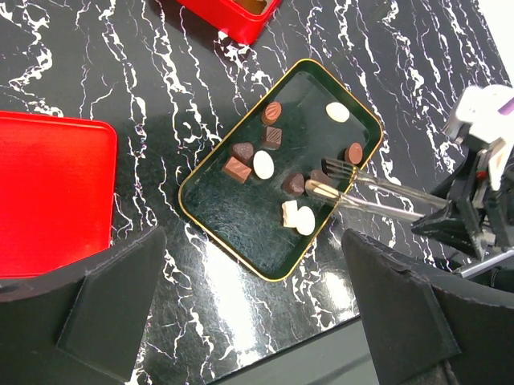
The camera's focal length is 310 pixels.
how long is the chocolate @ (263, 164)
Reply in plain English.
At its longest, the chocolate @ (263, 164) measures roughly 42 mm.
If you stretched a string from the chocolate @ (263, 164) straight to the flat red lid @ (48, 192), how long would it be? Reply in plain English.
The direct distance between the chocolate @ (263, 164) and the flat red lid @ (48, 192) works out to 265 mm.
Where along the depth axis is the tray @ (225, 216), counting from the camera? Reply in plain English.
The distance from the camera to the tray @ (225, 216) is 417 mm.
